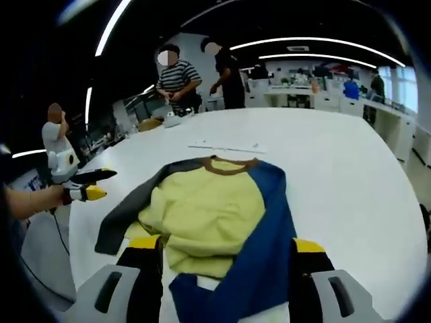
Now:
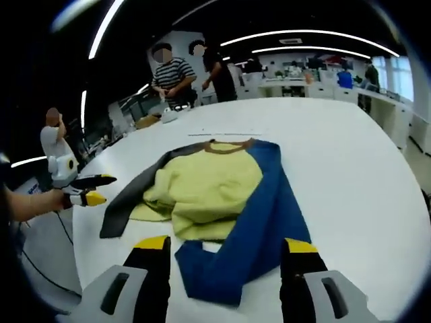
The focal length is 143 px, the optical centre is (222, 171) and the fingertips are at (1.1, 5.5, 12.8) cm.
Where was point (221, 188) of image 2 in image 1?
[219, 220]
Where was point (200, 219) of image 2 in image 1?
[196, 253]
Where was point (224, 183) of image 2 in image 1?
[222, 214]
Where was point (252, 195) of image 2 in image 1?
[252, 233]
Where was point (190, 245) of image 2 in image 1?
[184, 279]
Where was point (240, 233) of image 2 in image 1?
[239, 269]
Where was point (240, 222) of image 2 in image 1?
[239, 258]
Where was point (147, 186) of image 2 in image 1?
[142, 205]
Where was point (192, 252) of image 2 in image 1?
[186, 287]
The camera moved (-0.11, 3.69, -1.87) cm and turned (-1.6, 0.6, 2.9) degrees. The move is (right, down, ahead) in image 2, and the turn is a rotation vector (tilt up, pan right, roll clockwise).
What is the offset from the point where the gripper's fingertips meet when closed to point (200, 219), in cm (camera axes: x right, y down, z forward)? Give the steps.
Match in image 1: (196, 253)
Lens distortion: too large to triangulate
Estimated depth ≈ 17.3 cm
Right of the camera ≈ -2.8 cm
Down from the camera ≈ 6.0 cm
Offset = (right, down, depth) − fingertips = (-2.8, 6.0, 17.3) − (1.1, 5.5, 12.8) = (-3.9, 0.5, 4.5) cm
Between the fingers? no
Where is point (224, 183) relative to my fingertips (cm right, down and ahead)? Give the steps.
Match in image 1: (222, 214)
Lens distortion: small
With the camera's turn undone = (222, 214) rotated by (1.6, -0.6, -2.9) degrees = (223, 210)
Disparity in y = 210 − 183 = 27 px
Pixels from centre = 210 − 171 = 39 px
Depth = (focal length × move down − pixels from centre × move ahead) / disparity = (143 × 3.69 − 39 × (-1.87)) / 27 = (527.67 − (-72.93)) / 27 = 600.6 / 27 = 22.2 cm
Right of the camera = (x − centre x) × depth / focal length = (224 − 222) × 22.2 / 143 = 0.3 cm
Down from the camera = (y − centre y) × depth / focal length = (183 − 171) × 22.2 / 143 = 1.9 cm
Offset = (right, down, depth) − fingertips = (0.3, 1.9, 22.2) − (1.1, 5.5, 12.8) = (-0.8, -3.6, 9.4) cm
Between the fingers? no
